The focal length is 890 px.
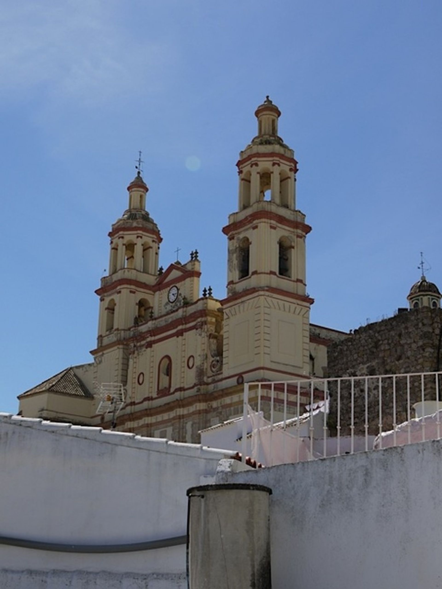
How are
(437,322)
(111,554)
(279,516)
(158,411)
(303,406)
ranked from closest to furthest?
(279,516) → (111,554) → (437,322) → (303,406) → (158,411)

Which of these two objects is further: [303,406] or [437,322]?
[303,406]

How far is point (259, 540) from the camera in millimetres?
7434

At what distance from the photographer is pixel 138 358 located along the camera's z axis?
131ft

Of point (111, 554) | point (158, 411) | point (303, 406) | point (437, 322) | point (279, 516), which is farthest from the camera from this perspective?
point (158, 411)

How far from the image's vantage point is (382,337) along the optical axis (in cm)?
2577

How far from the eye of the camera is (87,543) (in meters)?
9.52

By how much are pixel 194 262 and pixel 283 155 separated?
619 centimetres

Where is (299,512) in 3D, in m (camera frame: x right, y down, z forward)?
(0.68, 1.90, 7.69)

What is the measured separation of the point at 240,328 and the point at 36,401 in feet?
47.1

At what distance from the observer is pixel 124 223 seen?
42.9 m

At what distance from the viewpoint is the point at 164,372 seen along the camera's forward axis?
126 ft

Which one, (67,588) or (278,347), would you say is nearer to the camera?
(67,588)

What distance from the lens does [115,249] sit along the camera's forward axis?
43.2 metres

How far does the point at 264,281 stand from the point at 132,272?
10346 mm

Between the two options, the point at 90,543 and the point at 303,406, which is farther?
the point at 303,406

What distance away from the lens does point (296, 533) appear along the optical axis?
302 inches

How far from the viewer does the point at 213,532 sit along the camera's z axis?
24.4 ft

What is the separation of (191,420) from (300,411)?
318 inches

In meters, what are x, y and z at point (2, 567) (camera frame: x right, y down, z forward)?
(-2.41, 3.00, 9.73)

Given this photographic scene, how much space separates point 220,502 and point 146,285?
34.8 m

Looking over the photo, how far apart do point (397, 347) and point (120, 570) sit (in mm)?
16970

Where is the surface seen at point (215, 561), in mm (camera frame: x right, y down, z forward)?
(-49, 2217, 7348)
